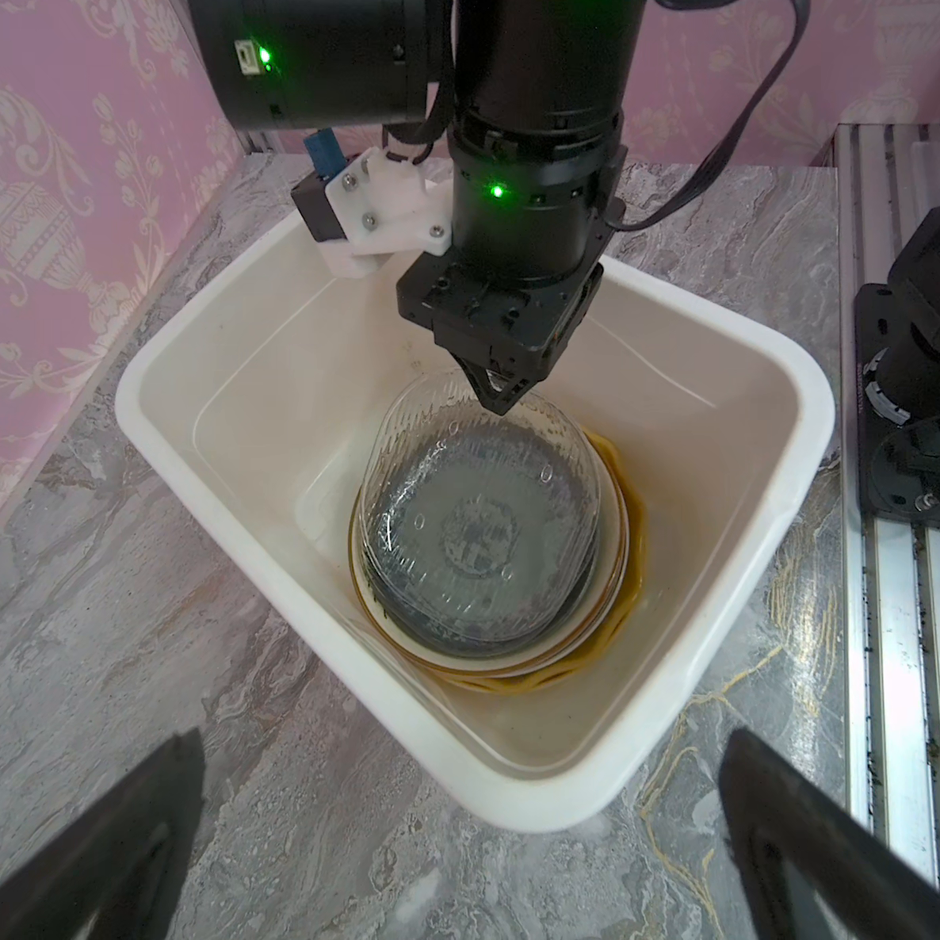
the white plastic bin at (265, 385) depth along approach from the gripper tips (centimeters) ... 30.5
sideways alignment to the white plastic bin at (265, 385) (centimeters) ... 14.1 to the left
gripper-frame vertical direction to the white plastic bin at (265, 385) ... down
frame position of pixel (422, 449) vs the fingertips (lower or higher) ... higher
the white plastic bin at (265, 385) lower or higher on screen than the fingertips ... higher
